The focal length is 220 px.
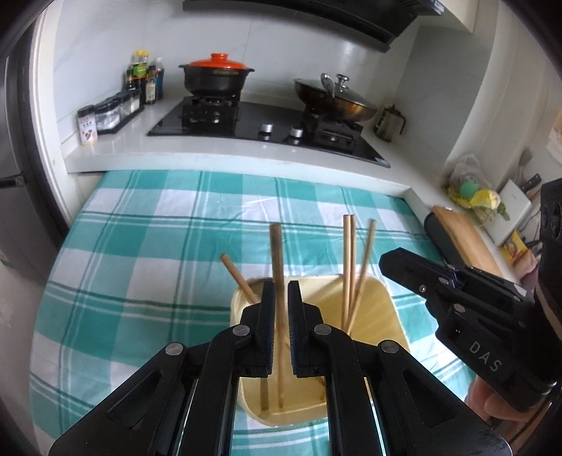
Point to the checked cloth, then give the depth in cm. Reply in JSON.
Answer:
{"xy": [158, 246], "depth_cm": 32.5}

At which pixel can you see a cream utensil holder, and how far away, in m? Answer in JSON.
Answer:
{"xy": [372, 316], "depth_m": 0.215}

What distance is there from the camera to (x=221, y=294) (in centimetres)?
29.8

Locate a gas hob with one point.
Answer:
(260, 123)

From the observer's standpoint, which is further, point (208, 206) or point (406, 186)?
point (406, 186)

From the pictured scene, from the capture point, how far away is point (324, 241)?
1.374 feet

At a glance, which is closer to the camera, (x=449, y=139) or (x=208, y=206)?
(x=208, y=206)

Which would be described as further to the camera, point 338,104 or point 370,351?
point 338,104

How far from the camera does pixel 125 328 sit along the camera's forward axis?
0.720ft

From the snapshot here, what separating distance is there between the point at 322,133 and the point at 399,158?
376mm

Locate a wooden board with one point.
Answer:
(467, 239)

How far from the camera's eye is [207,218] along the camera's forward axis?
15.44 inches

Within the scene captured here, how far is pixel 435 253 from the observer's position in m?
0.48

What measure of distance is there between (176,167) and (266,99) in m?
0.64

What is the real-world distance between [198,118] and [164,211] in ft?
1.21

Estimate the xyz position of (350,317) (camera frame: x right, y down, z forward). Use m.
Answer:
(0.078, 0.093, 0.215)

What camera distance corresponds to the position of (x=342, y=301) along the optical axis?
0.700ft

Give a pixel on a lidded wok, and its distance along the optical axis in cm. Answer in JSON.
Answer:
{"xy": [334, 98], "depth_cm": 54.2}

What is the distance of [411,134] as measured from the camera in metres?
0.80

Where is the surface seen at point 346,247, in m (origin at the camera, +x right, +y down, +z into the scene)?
(0.066, 0.015, 0.204)

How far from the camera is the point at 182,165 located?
45.2 centimetres

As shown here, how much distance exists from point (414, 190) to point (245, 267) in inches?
22.22
